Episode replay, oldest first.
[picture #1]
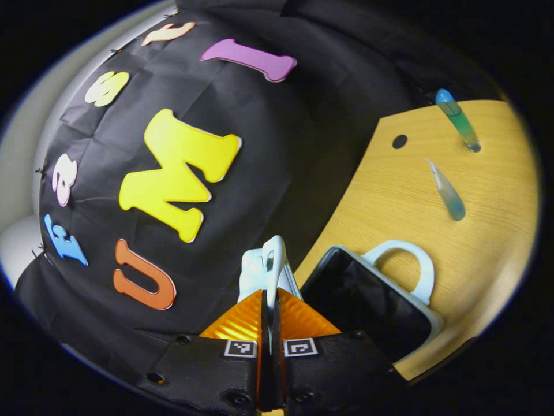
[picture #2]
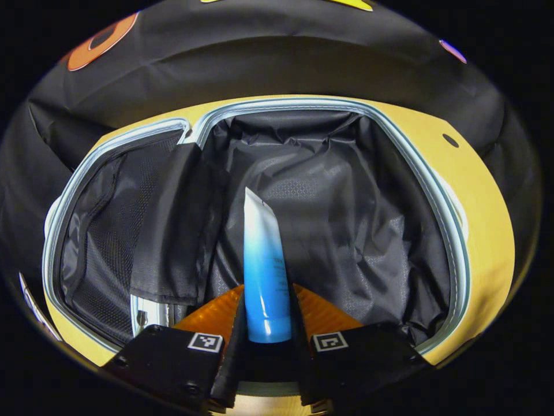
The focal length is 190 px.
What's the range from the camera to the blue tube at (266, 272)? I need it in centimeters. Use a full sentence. The distance between the camera and the blue tube at (266, 272) comes out to 12.5 cm.
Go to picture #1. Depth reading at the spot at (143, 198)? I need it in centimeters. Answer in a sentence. The range from the camera to the spot at (143, 198) is 41.8 cm.
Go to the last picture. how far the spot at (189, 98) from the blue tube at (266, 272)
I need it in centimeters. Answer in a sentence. Between the spot at (189, 98) and the blue tube at (266, 272), the distance is 43.0 cm.
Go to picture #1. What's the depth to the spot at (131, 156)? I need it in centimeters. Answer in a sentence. Along the camera's viewing axis, the spot at (131, 156) is 38.8 cm out.
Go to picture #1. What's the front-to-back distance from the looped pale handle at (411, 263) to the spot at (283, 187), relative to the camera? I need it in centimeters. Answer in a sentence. Along the optical axis, the spot at (283, 187) is offset behind the looped pale handle at (411, 263) by 22.5 cm.
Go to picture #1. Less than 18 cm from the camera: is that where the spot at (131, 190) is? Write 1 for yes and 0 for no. 0
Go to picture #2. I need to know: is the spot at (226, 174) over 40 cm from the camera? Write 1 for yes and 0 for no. 0
